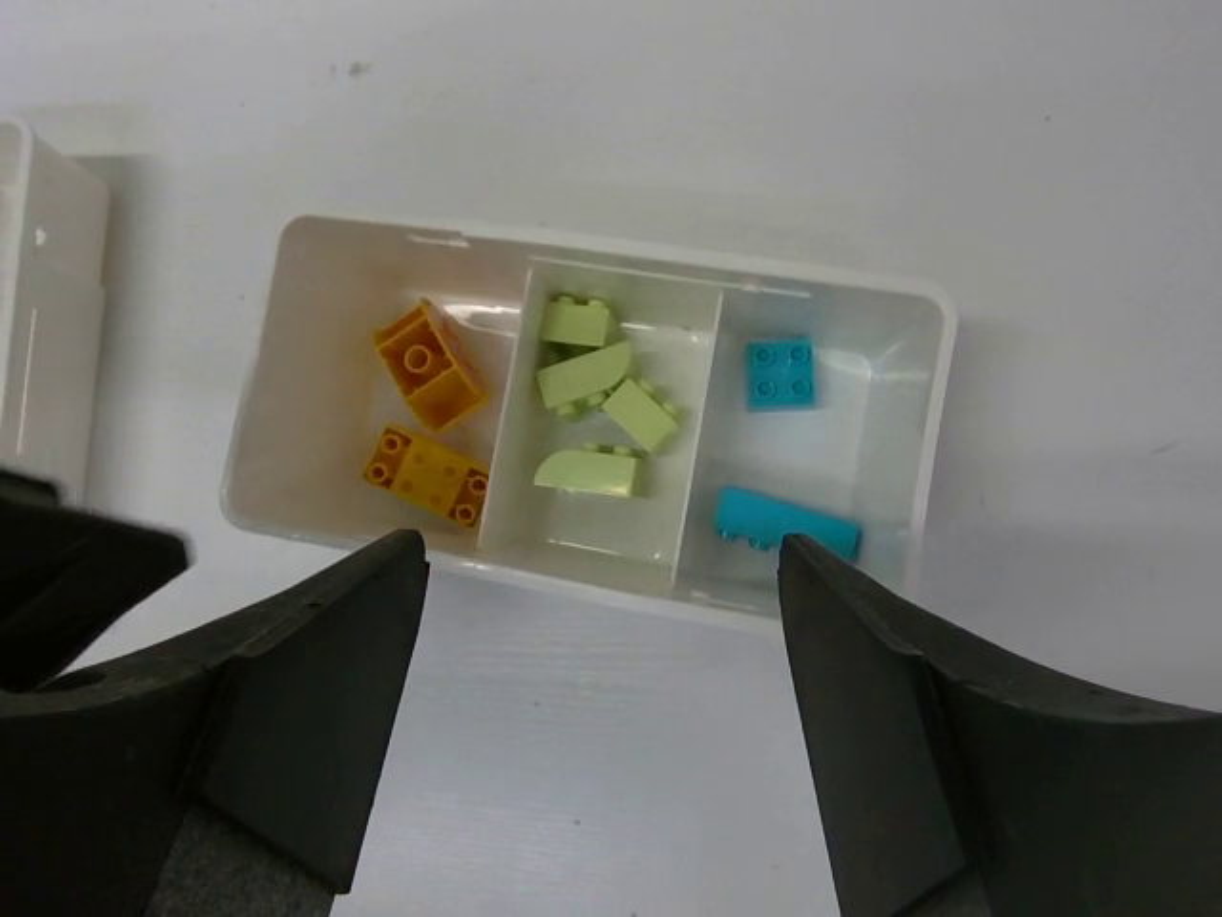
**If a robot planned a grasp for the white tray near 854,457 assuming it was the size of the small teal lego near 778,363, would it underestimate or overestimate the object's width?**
underestimate

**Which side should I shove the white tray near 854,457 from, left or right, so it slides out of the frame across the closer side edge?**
left

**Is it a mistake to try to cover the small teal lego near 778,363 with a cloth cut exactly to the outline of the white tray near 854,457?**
no

